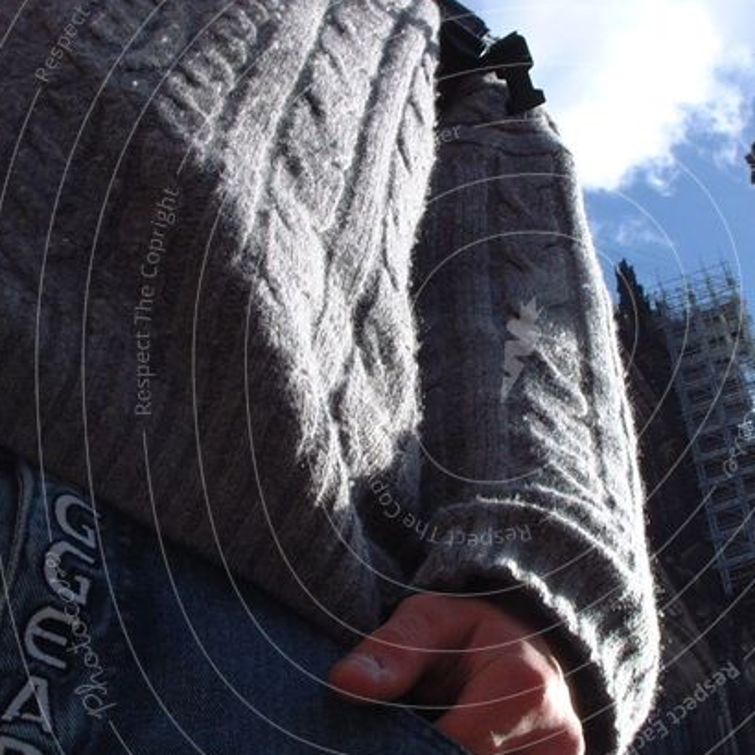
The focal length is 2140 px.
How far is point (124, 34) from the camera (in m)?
1.059
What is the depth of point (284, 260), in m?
1.043
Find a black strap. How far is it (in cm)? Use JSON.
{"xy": [472, 39], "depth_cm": 137.7}
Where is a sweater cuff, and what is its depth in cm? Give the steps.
Location: (562, 623)
Opposite edges: (459, 505), (636, 730)
Size in the image = √((636 - 459)² + (730 - 505)²) = 286 px
Real size ≈ 14.3 cm
Distance from the camera = focal length × real size / size in the image = 2140 × 14.3 / 286 = 107.0 cm
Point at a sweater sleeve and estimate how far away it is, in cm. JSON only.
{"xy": [534, 415], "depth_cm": 116.5}
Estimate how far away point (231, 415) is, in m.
1.016
